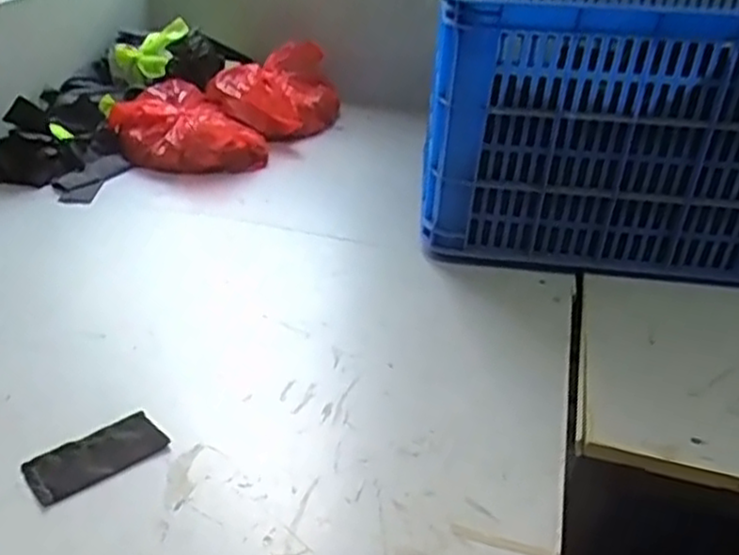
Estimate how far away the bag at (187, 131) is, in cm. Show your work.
Opposite edges: (118, 136), (264, 136)
Real size ≈ 23.9 cm
Size in pixels = 264 - 118 = 146 px
Focal length ≈ 750 px
Distance = focal length · real size / size in pixels = 750 · 23.9 / 146 = 122.8 cm
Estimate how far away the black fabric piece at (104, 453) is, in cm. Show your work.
Opposite edges: (28, 487), (157, 426)
Real size ≈ 12.4 cm
Size in pixels = √((157 - 28)² + (487 - 426)²) = 143 px
Distance = focal length · real size / size in pixels = 750 · 12.4 / 143 = 65.0 cm
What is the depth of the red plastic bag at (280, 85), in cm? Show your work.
Opposite edges: (209, 98), (322, 51)
Real size ≈ 21.8 cm
Size in pixels = √((322 - 209)² + (98 - 51)²) = 122 px
Distance = focal length · real size / size in pixels = 750 · 21.8 / 122 = 134.0 cm
